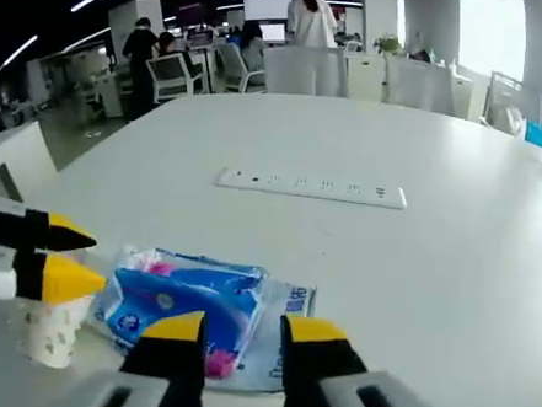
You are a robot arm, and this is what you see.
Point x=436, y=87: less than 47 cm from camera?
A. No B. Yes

A

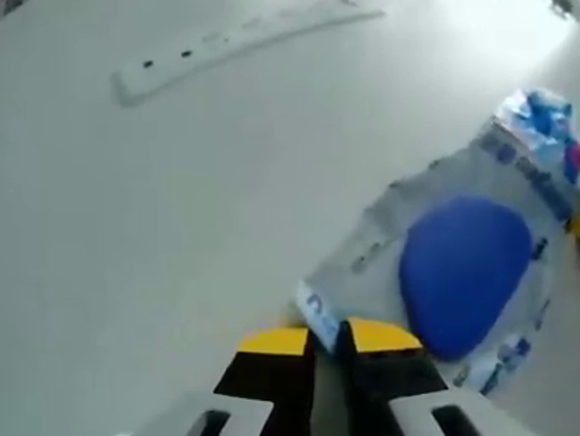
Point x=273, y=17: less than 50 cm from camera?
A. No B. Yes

B

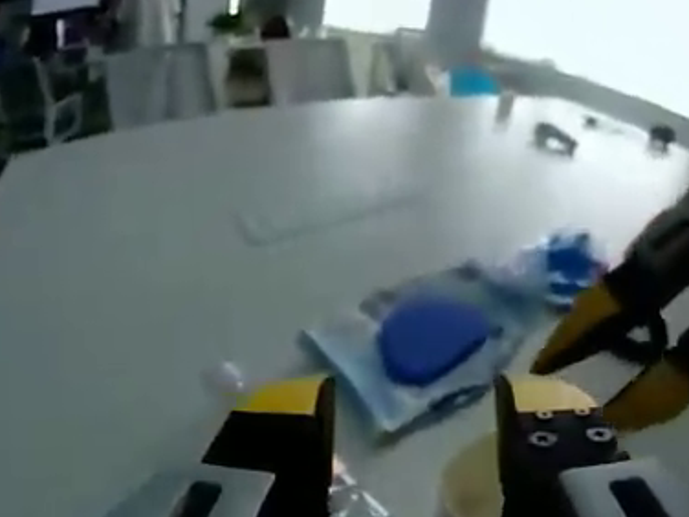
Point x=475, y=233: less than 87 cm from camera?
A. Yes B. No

A

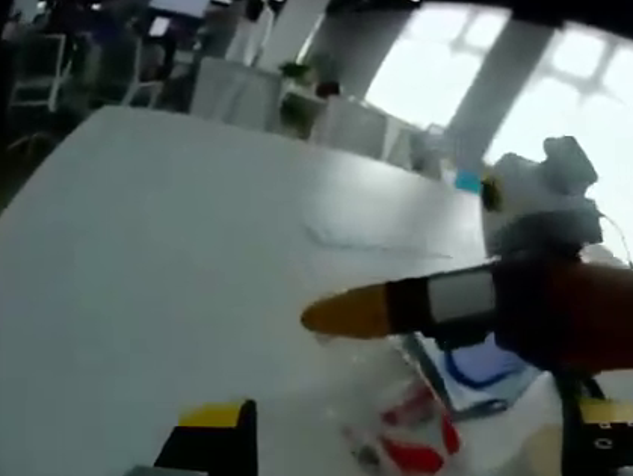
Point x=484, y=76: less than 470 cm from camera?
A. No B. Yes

B

